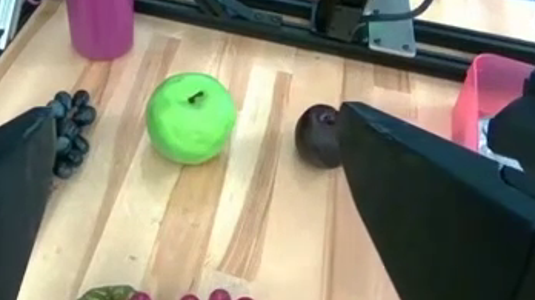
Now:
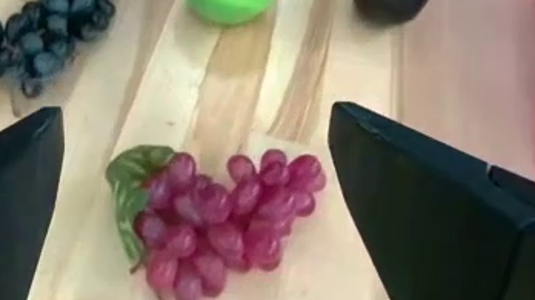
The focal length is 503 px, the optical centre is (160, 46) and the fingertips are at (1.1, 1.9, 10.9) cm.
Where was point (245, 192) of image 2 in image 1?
out of view
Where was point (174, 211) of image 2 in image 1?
out of view
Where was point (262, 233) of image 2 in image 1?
out of view
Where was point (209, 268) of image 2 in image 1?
out of view
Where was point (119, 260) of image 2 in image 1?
out of view
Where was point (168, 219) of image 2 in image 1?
out of view
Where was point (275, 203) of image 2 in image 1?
out of view
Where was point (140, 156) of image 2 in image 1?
[105, 293]
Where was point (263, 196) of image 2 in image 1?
out of view
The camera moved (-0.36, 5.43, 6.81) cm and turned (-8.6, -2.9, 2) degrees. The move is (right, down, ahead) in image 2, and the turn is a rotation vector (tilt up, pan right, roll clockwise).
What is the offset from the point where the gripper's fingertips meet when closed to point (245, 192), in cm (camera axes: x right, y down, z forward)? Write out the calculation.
In image 1: out of view, so can't triangulate
Depth ~ 27.5 cm
Right of the camera = (x - centre x) * depth / focal length = (245 - 160) * 27.5 / 503 = 4.6 cm
Down from the camera = (y - centre y) * depth / focal length = (192 - 46) * 27.5 / 503 = 8.0 cm
Offset = (right, down, depth) - fingertips = (4.6, 8.0, 27.5) - (1.1, 1.9, 10.9) = (3.5, 6.1, 16.6) cm
Between the fingers? no
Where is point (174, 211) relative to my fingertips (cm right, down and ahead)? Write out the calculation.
In image 1: out of view, so can't triangulate
Depth ~ 28.1 cm
Right of the camera = (x - centre x) * depth / focal length = (174 - 160) * 28.1 / 503 = 0.8 cm
Down from the camera = (y - centre y) * depth / focal length = (211 - 46) * 28.1 / 503 = 9.2 cm
Offset = (right, down, depth) - fingertips = (0.8, 9.2, 28.1) - (1.1, 1.9, 10.9) = (-0.3, 7.3, 17.2) cm
Between the fingers? no
